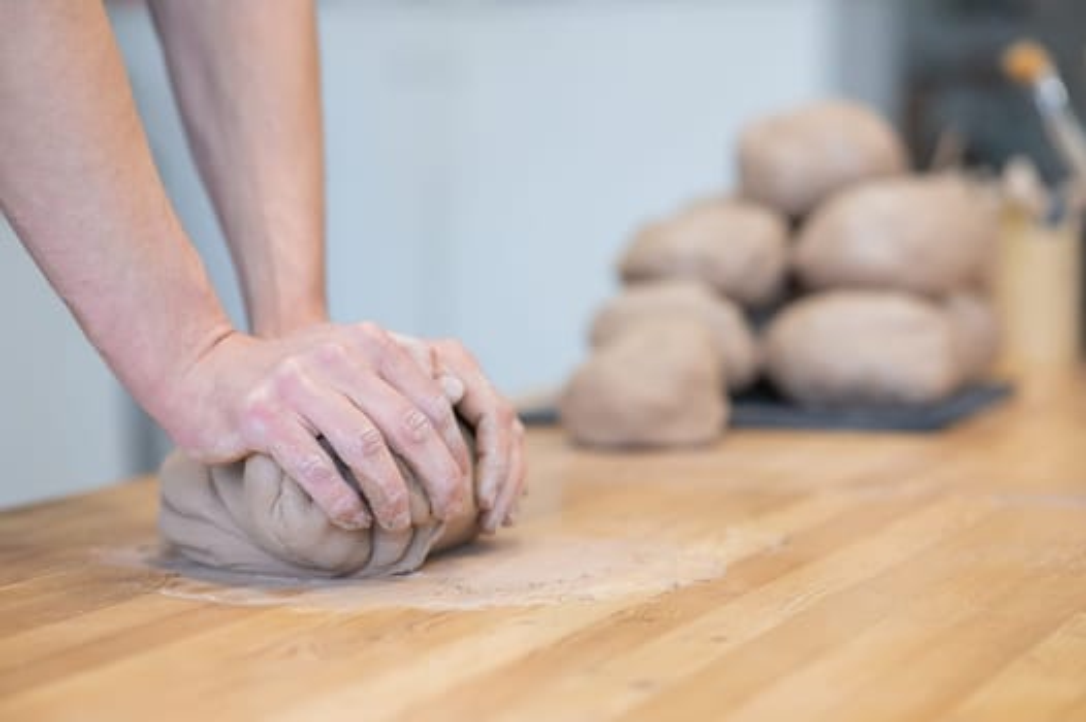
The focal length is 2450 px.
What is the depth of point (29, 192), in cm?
131.5
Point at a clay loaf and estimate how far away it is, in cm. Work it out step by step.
Pixel: (288, 522)
Opposite edges: (164, 506), (469, 539)
Apparent size = √((469 − 164)² + (539 − 506)²) = 307 px
Real size ≈ 17.2 cm
Depth = focal length × real size / apparent size = 2450 × 17.2 / 307 = 137.3 cm
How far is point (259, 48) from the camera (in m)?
1.55
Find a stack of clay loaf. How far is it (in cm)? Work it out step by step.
Pixel: (804, 279)
Opposite edges: (564, 390), (989, 205)
Apparent size = √((989 − 564)² + (390 − 205)²) = 464 px
Real size ≈ 39.4 cm
Depth = focal length × real size / apparent size = 2450 × 39.4 / 464 = 208.0 cm
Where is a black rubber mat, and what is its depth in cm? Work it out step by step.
Pixel: (851, 417)
Opposite edges: (521, 417), (1008, 392)
Apparent size = √((1008 − 521)² + (417 − 392)²) = 488 px
Real size ≈ 40.0 cm
Depth = focal length × real size / apparent size = 2450 × 40.0 / 488 = 200.8 cm
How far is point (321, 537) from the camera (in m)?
1.34
